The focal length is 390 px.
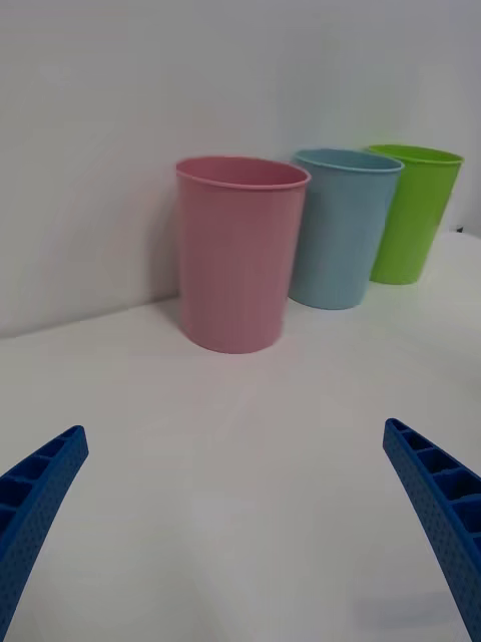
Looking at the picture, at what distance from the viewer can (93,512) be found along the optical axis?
0.328m

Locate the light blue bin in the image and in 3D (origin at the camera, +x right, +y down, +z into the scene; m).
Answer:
(340,231), at (0.148, -0.135, 0.576)

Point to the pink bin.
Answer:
[238,255]

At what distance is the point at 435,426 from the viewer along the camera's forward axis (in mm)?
426

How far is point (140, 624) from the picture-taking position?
10.26 inches

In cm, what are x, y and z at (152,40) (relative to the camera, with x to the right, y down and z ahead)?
(-10.1, -33.1, 45.7)

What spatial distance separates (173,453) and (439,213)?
595mm

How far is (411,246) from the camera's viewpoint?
2.282 ft

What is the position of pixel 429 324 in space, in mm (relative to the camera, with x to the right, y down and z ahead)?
(303, 2, 624)

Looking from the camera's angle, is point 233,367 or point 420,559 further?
point 233,367

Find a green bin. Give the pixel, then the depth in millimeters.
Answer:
(413, 215), 662 millimeters

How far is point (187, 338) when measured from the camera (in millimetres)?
562

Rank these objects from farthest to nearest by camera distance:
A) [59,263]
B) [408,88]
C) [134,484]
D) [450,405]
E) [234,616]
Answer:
[408,88] > [59,263] > [450,405] > [134,484] > [234,616]

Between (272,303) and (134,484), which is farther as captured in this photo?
(272,303)

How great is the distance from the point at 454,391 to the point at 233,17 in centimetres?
54.0

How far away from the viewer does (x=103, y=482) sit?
35.4 centimetres

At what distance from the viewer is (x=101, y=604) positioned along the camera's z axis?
269 millimetres

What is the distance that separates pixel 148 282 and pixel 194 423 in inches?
10.75

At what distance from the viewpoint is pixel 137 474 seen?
36.3 centimetres

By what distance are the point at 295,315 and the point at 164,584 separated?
0.428 m
